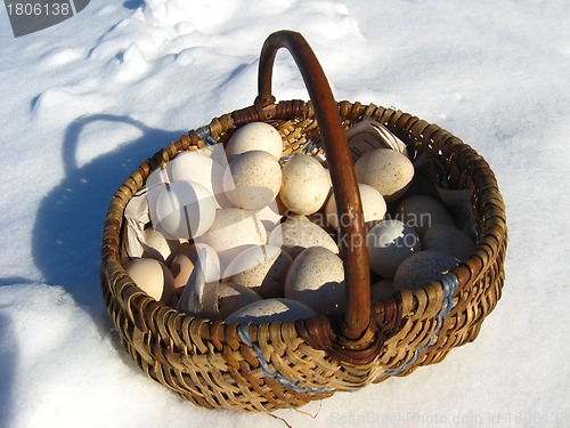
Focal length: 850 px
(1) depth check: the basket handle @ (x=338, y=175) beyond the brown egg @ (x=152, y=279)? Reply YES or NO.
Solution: NO
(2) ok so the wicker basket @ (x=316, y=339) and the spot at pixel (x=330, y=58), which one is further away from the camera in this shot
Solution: spot at pixel (x=330, y=58)
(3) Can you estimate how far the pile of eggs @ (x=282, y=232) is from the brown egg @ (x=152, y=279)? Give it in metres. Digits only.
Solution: 0.129
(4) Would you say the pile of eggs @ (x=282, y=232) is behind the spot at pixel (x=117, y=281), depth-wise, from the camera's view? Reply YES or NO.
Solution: YES
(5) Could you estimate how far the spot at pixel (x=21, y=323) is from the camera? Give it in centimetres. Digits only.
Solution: 68.0
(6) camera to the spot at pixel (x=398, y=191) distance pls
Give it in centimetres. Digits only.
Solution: 78.3
